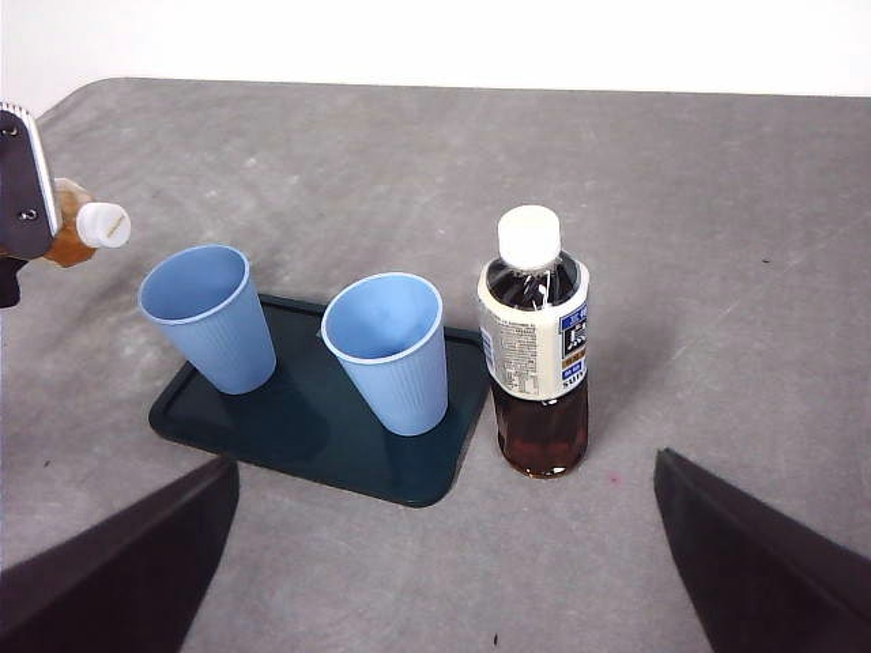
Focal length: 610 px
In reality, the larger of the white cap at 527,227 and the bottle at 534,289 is the bottle.
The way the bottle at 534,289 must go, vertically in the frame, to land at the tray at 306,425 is down.
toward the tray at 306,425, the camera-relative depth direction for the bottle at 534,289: farther
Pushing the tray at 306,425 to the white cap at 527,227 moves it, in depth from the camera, closer
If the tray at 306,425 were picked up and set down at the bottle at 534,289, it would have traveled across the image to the right.
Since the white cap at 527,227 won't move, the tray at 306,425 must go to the right in the image to meet it.
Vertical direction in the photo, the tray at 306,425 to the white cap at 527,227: up.
